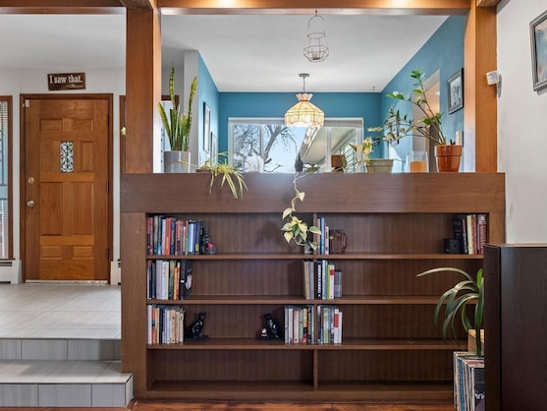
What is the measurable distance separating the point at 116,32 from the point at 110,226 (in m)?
2.06

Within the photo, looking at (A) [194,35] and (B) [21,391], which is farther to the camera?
(A) [194,35]

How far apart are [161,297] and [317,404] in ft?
3.68

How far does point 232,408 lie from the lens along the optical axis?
2.96 meters

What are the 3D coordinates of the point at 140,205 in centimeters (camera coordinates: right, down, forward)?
(-79, 0, 306)

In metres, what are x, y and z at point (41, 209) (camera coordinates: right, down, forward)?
(-2.51, 0.05, 5.59)

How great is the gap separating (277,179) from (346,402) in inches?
54.5

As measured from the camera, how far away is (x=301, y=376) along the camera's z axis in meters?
3.27

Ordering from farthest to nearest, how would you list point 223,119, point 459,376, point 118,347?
point 223,119 → point 118,347 → point 459,376

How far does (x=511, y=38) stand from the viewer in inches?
119

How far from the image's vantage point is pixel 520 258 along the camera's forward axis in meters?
2.38

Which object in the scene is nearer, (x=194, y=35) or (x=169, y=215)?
(x=169, y=215)

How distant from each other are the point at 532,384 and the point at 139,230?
7.25 feet

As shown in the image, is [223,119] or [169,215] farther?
[223,119]

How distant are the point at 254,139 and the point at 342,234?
4592mm

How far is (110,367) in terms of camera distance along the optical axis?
10.5ft

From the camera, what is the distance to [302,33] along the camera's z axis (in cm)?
480

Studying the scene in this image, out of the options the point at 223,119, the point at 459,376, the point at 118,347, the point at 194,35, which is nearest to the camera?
the point at 459,376

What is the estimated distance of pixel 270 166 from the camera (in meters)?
7.83

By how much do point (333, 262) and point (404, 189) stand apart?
2.08 feet

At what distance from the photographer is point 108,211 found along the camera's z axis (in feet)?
18.3

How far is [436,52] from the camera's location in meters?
4.80

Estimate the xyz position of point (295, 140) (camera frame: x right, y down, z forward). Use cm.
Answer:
(33, -99, 782)
